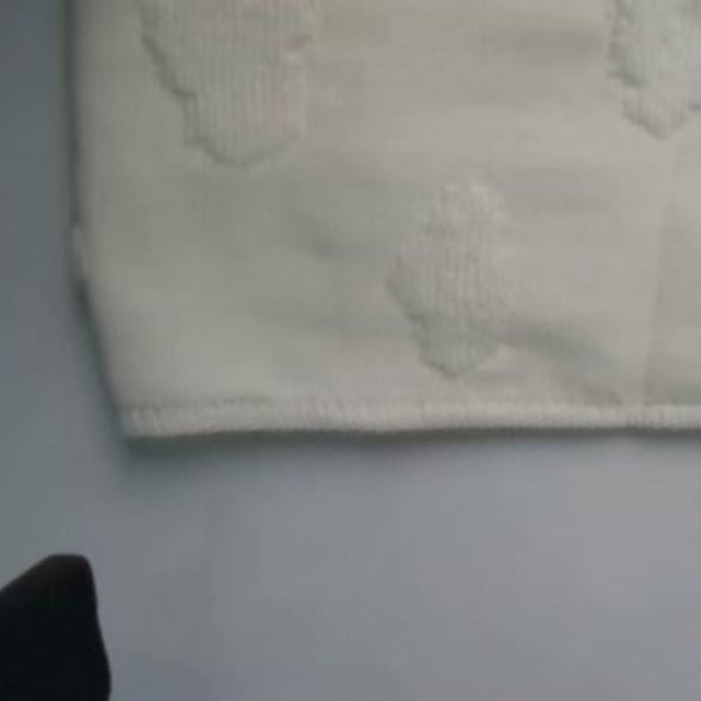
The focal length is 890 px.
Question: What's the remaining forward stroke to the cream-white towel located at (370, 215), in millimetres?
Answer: Roughly 81 mm.

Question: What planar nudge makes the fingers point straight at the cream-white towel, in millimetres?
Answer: Go 9 mm left and 29 mm up.

